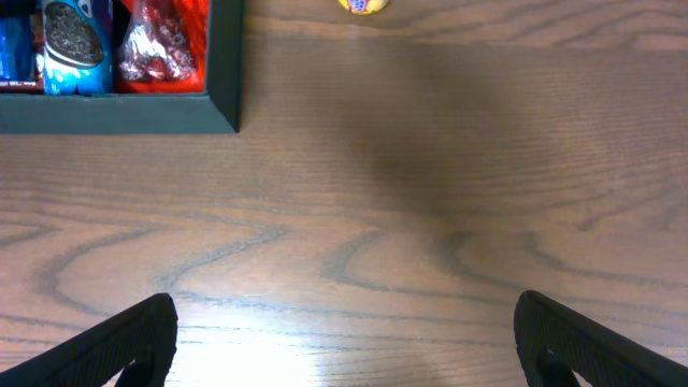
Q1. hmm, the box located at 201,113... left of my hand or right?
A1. Relative to my fingers, the box located at 201,113 is on my left.

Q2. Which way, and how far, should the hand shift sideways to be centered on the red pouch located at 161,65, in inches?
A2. The arm's lateral step to align the jaws with the red pouch located at 161,65 is 6 inches to the left.

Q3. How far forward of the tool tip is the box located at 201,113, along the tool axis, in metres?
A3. Ignoring sideways offset, the box located at 201,113 is ahead of the fingertips along the approach axis by 0.19 metres.

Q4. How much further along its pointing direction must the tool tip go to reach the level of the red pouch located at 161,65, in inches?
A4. The fingertips would draw level with the red pouch located at 161,65 after a forward move of 9 inches.

